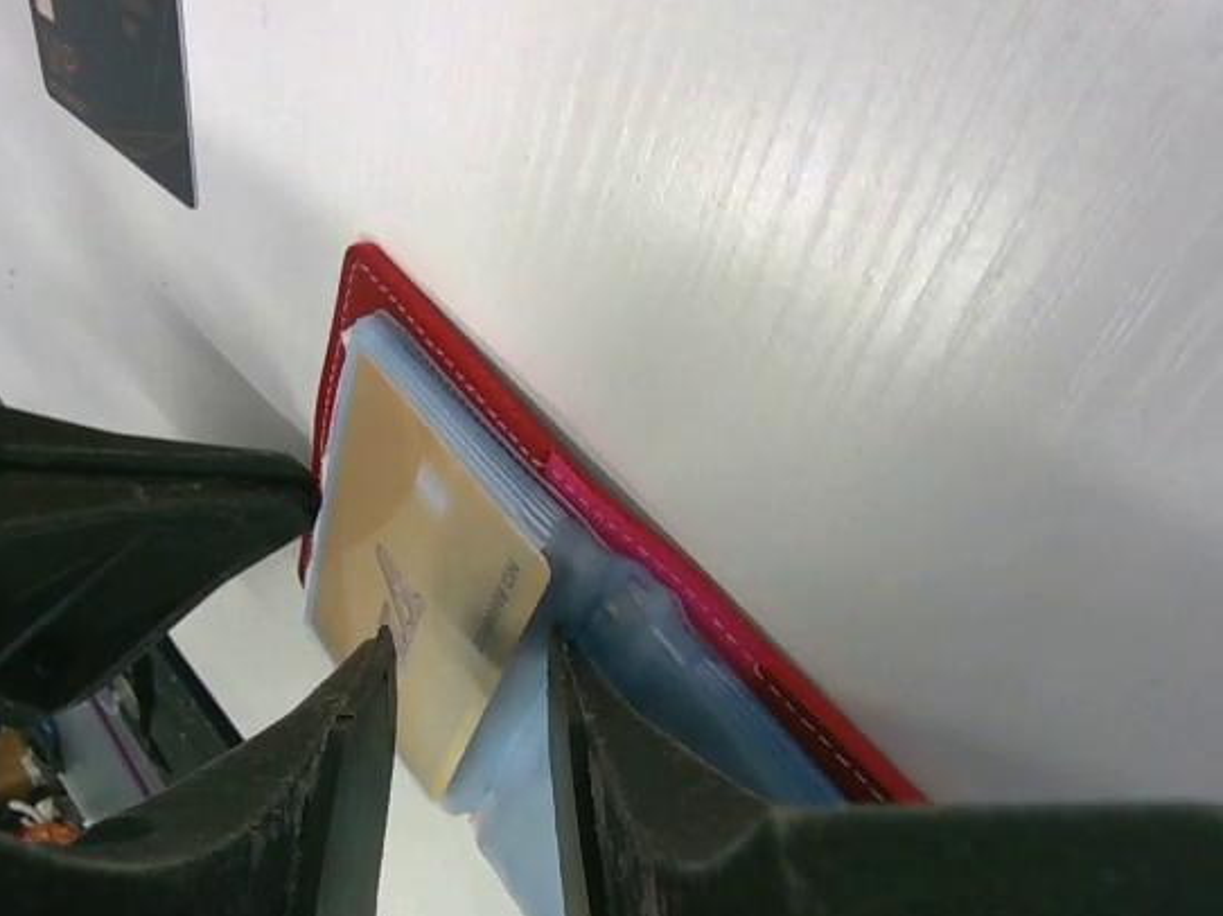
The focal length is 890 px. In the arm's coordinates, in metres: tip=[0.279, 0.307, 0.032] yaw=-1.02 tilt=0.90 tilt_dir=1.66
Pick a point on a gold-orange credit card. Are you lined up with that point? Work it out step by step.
Gold-orange credit card: pixel (423, 556)
Where the gripper would land, going straight down: (493, 644)
Error right in the picture ≈ -0.019 m
Error up in the picture ≈ 0.008 m
Picture right, in the arm's axes = (cos(yaw), sin(yaw)) = (cos(-1.02), sin(-1.02)) = (0.523, -0.852)
Picture up, in the arm's axes = (-sin(yaw), cos(yaw)) = (0.852, 0.523)
Move = error right * picture right + error up * picture up = -0.019 * (0.523, -0.852) + 0.008 * (0.852, 0.523) = (-0.003, 0.020) m
Goal = tip + move = (0.279, 0.307) + (-0.003, 0.020) = (0.276, 0.327) m
Distance to move = sqrt((-0.003)^2 + 0.020^2) = 0.02022 m
Lined up (within 0.02 m)? 0.02022 >= 0.02, so no
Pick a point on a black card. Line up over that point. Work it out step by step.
Black card: pixel (111, 55)
Where the gripper would land, going straight down: (493, 644)
Error right in the picture ≈ -0.143 m
Error up in the picture ≈ 0.089 m
Picture right, in the arm's axes = (cos(yaw), sin(yaw)) = (cos(-1.02), sin(-1.02)) = (0.523, -0.852)
Picture up, in the arm's axes = (-sin(yaw), cos(yaw)) = (0.852, 0.523)
Move = error right * picture right + error up * picture up = -0.143 * (0.523, -0.852) + 0.089 * (0.852, 0.523) = (0.001, 0.168) m
Goal = tip + move = (0.279, 0.307) + (0.001, 0.168) = (0.280, 0.475) m
Distance to move = sqrt(0.001^2 + 0.168^2) = 0.168 m
Already lined up (within 0.02 m)? 0.168 >= 0.02, so no
